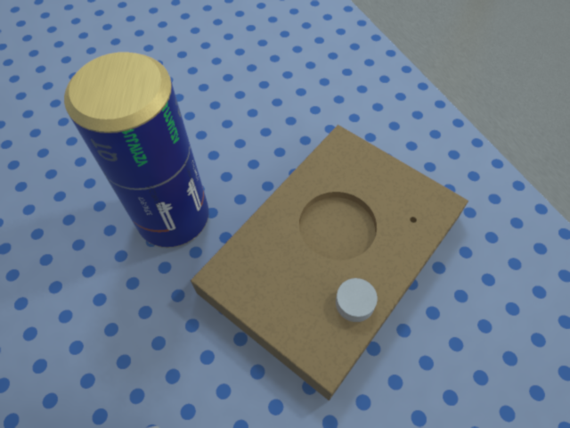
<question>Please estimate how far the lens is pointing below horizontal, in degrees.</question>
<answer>60 degrees</answer>
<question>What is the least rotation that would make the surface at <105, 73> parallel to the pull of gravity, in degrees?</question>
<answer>90 degrees</answer>
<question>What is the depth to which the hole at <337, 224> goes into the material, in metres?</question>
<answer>0.008m</answer>
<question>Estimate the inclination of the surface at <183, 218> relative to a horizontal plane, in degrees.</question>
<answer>90 degrees</answer>
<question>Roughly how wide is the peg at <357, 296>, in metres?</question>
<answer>0.024m</answer>
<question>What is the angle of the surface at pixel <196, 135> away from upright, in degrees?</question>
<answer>90 degrees</answer>
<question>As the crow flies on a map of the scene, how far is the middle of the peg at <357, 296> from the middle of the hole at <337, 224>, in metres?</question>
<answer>0.055m</answer>
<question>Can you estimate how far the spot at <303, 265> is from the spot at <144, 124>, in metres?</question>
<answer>0.133m</answer>
